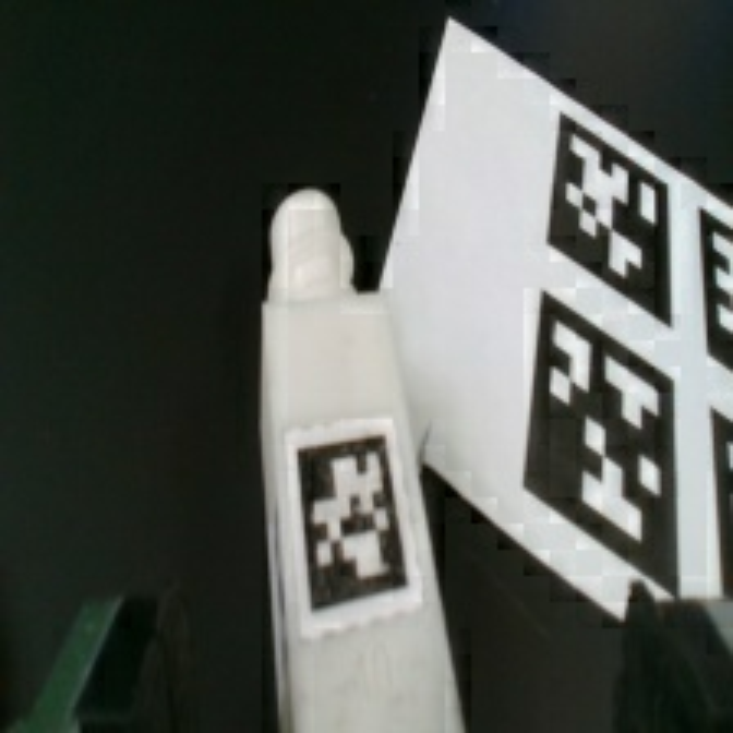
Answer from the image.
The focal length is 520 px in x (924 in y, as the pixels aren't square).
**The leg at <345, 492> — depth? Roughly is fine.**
0.10 m

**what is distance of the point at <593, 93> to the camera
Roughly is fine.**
0.23 m

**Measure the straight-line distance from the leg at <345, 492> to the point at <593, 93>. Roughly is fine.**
0.18 m

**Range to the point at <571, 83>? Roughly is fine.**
0.23 m

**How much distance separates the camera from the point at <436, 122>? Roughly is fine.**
0.20 m

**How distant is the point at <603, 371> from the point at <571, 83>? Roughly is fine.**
0.09 m

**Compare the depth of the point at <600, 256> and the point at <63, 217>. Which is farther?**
the point at <600, 256>

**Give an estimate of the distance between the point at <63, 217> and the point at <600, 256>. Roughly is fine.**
0.18 m

